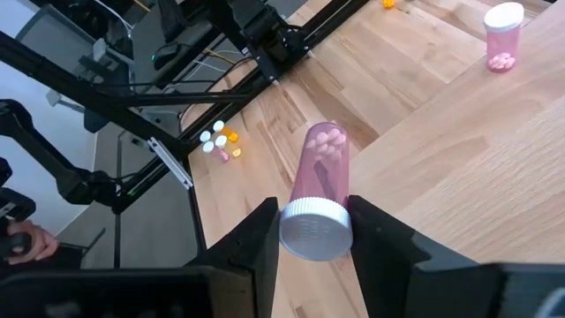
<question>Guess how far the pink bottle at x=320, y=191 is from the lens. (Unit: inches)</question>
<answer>The camera is separated from the pink bottle at x=320, y=191 by 4.2 inches.</answer>
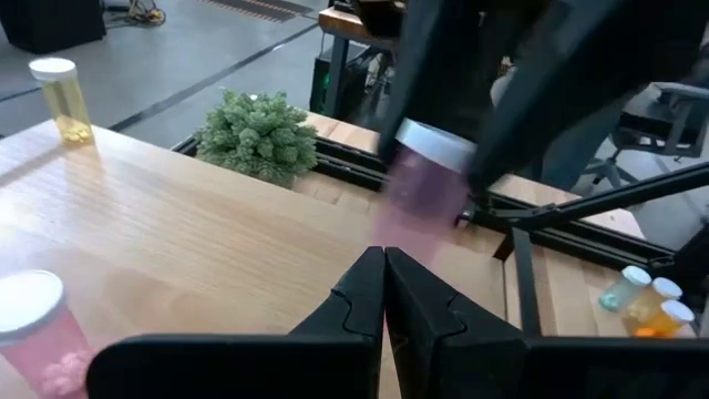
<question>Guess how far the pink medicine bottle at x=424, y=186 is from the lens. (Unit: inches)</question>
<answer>The camera is separated from the pink medicine bottle at x=424, y=186 by 4.5 inches.</answer>
